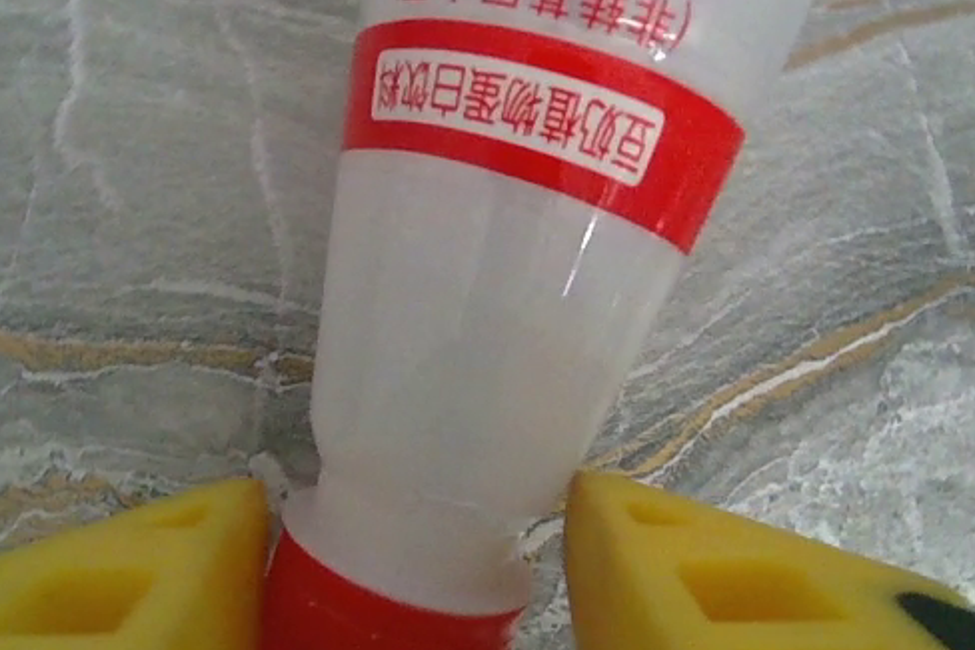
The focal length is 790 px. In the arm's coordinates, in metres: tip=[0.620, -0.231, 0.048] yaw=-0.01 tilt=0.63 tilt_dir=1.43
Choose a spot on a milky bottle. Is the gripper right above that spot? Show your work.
Milky bottle: pixel (554, 245)
Where the gripper would land: (412, 520)
Offset right in the image ≈ 0.011 m
Offset up in the image ≈ 0.029 m
Image right, in the arm's axes = (cos(yaw), sin(yaw)) = (cos(-0.01), sin(-0.01)) = (1.000, -0.010)
Image up, in the arm's axes = (-sin(yaw), cos(yaw)) = (0.010, 1.000)
Move = offset right × image right + offset up × image up = 0.011 × (1.000, -0.010) + 0.029 × (0.010, 1.000) = (0.011, 0.029) m
Target = tip + move = (0.620, -0.231) + (0.011, 0.029) = (0.631, -0.202) m
Distance to move = √(0.011² + 0.029²) = 0.031 m
Lined up (within 0.02 m)? 0.031 ≥ 0.02, so no
